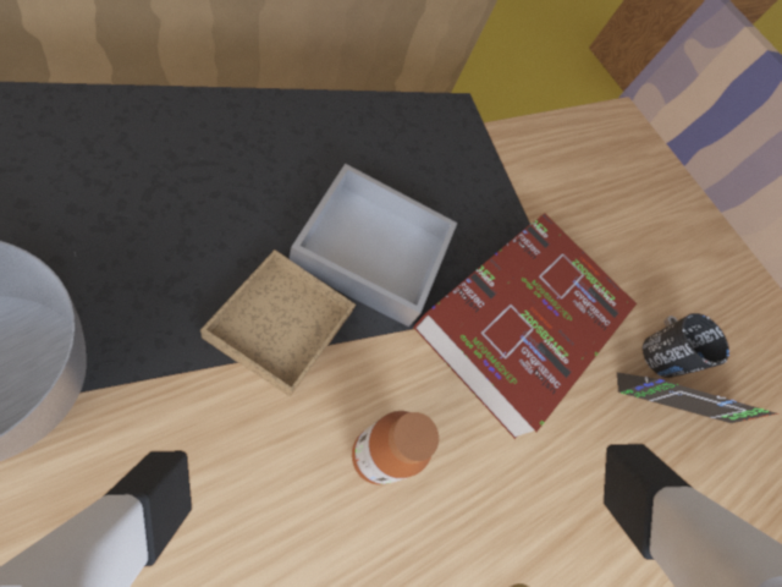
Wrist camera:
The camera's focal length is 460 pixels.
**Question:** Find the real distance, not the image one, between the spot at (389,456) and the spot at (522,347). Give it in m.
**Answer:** 0.17

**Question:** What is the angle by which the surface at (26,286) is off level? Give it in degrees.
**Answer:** 79

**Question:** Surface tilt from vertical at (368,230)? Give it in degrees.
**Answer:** 90

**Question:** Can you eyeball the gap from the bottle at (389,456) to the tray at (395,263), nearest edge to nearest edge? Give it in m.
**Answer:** 0.09

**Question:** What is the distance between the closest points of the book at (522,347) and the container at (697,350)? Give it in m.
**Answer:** 0.04

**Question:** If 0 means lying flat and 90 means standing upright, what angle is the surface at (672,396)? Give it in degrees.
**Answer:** 90

